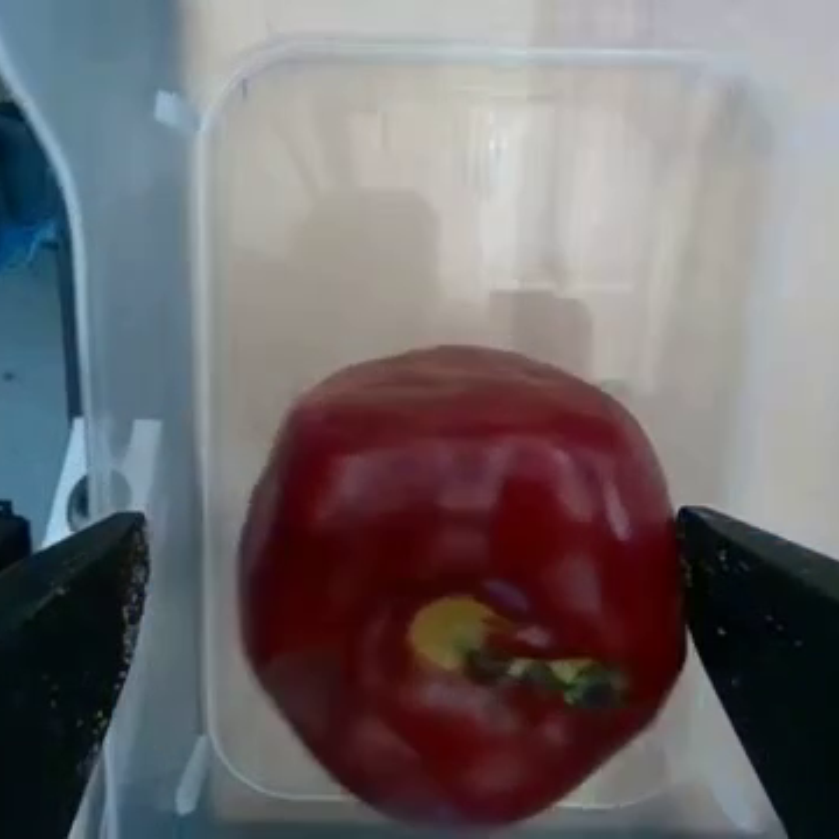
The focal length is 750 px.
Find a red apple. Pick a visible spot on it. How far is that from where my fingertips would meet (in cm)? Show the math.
Where the fingertips would meet: pixel (413, 546), depth ≈ 10.9 cm
Red apple: pixel (462, 581), depth ≈ 10.0 cm
Forward = object depth - fingertip depth = 10.0 - 10.9 = -0.9 cm
Right of the fingertips ≈ 0.6 cm
Down from the fingertips ≈ 0.3 cm
Straight-line distance = √(forward² + right² + down²) = √((-0.9)² + 0.6² + 0.3²) = 1.1 cm
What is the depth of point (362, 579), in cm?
10.5
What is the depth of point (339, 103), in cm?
15.7
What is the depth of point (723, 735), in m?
0.186
